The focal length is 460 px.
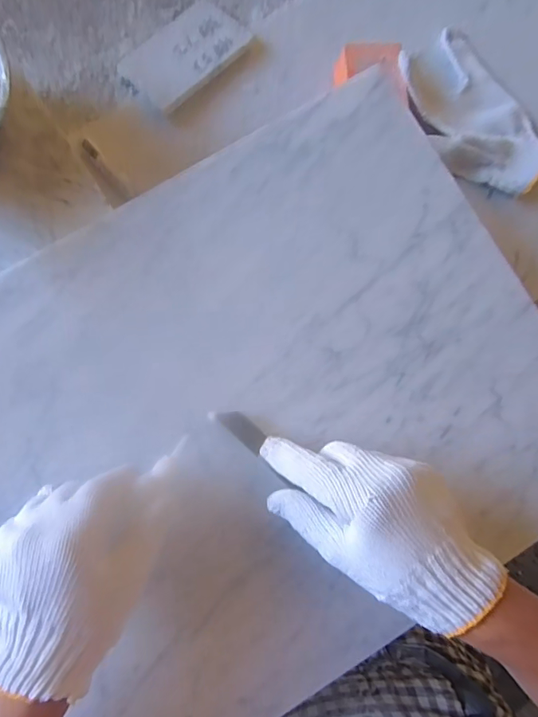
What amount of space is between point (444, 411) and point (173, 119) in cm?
37.8

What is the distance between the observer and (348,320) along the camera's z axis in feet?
1.284

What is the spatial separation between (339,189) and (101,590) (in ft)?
1.182

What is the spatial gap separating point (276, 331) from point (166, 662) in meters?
0.270

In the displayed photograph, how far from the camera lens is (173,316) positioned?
0.369 m

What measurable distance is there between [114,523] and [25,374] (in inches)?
5.85

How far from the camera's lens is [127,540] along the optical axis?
25.6cm

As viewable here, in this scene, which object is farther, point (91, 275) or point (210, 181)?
point (210, 181)

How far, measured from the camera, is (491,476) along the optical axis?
15.17 inches

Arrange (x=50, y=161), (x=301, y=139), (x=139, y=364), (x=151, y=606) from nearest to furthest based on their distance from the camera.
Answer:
(x=151, y=606)
(x=139, y=364)
(x=50, y=161)
(x=301, y=139)

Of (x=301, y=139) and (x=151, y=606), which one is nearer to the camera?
(x=151, y=606)

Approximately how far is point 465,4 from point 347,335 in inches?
17.10

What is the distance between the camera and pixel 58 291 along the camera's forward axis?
0.353 metres

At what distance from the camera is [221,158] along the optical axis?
0.411 metres

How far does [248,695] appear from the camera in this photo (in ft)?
0.971

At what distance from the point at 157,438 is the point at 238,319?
0.115m

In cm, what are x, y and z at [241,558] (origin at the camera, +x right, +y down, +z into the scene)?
(-2.1, 15.5, 32.5)

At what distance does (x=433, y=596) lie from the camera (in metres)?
0.258

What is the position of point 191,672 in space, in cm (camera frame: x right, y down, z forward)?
(-5.7, 23.5, 29.3)

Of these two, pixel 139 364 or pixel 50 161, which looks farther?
pixel 50 161

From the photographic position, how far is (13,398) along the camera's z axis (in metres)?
0.322

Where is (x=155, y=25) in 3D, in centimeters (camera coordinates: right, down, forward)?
(-12.7, -33.0, 54.7)

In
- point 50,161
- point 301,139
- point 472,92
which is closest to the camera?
point 50,161
